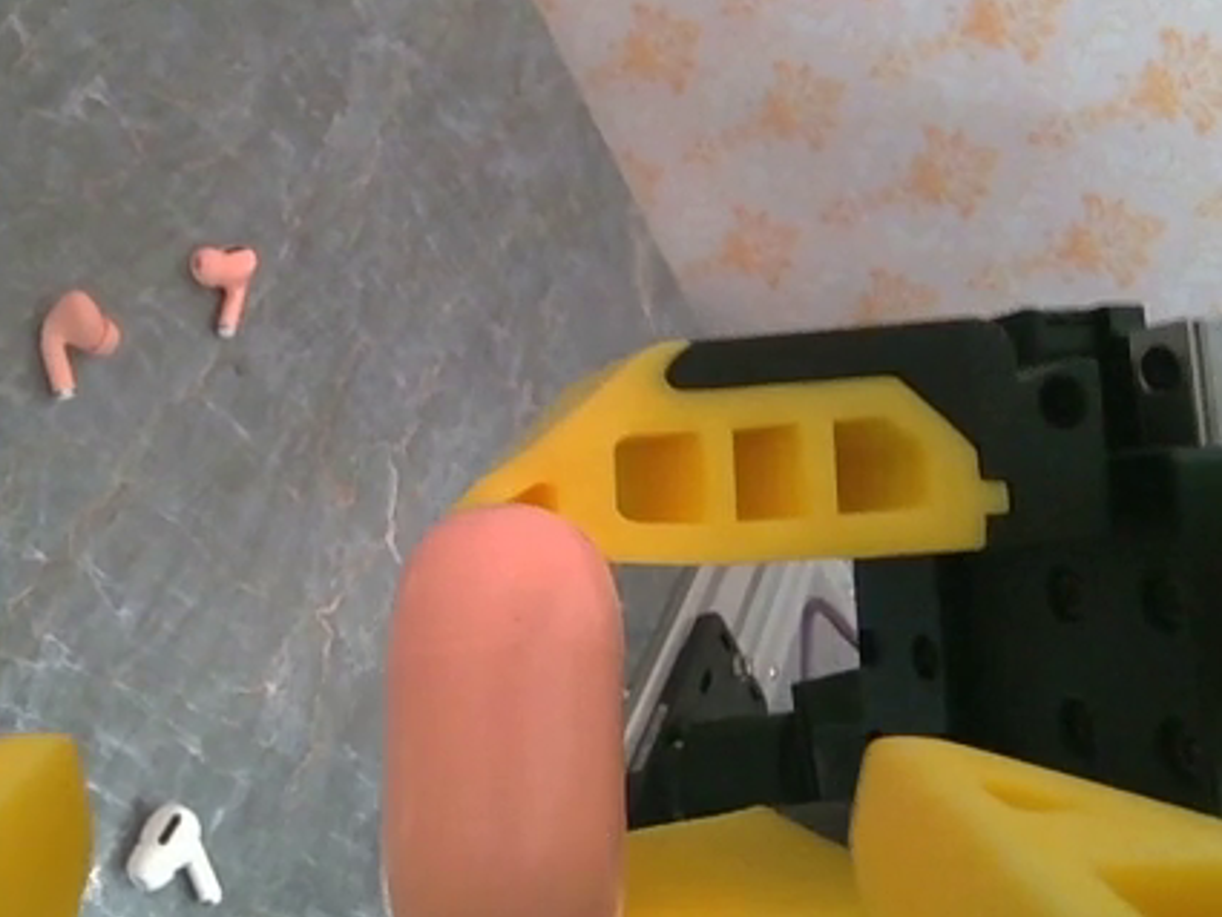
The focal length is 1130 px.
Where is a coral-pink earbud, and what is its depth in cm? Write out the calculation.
Position in the image: (76, 323)
Endpoints: (46, 366), (99, 310)
Span in the image = √((99 − 46)² + (366 − 310)²) = 77 px
Physical span ≈ 2.3 cm
Depth = focal length × physical span ÷ span in the image = 1130 × 2.3 ÷ 77 = 33.8 cm
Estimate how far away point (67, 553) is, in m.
0.320
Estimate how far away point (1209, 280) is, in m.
0.621
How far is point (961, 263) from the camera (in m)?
0.672
